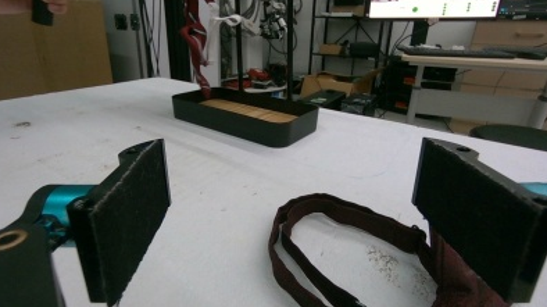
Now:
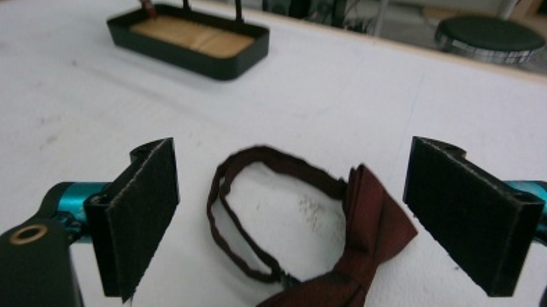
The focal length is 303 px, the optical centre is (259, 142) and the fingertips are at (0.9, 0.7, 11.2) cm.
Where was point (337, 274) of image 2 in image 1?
out of view
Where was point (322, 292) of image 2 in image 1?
out of view
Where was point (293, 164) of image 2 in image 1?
[358, 211]
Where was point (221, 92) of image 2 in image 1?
[274, 155]
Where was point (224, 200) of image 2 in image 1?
[286, 240]
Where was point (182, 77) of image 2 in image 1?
[236, 142]
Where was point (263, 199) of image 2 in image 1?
[327, 246]
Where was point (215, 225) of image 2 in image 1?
[282, 261]
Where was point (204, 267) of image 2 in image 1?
[266, 306]
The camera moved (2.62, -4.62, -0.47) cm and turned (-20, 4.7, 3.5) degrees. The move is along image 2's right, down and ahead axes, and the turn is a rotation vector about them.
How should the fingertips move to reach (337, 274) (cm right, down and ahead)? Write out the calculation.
Match in image 1: out of view, so can't triangulate
Depth ≈ 15.3 cm
Right of the camera = (x - centre x) * depth / focal length = (337 - 259) * 15.3 / 303 = 3.9 cm
Down from the camera = (y - centre y) * depth / focal length = (274 - 142) * 15.3 / 303 = 6.7 cm
Offset = (right, down, depth) - fingertips = (3.9, 6.7, 15.3) - (0.9, 0.7, 11.2) = (3.0, 6.0, 4.1) cm
If I closed now, would that point be between the fingertips? no
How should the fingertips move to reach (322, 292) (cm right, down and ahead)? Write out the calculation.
Match in image 1: out of view, so can't triangulate
Depth ≈ 14.1 cm
Right of the camera = (x - centre x) * depth / focal length = (322 - 259) * 14.1 / 303 = 2.9 cm
Down from the camera = (y - centre y) * depth / focal length = (292 - 142) * 14.1 / 303 = 7.0 cm
Offset = (right, down, depth) - fingertips = (2.9, 7.0, 14.1) - (0.9, 0.7, 11.2) = (2.0, 6.3, 2.9) cm
If I closed now, would that point be between the fingertips? no
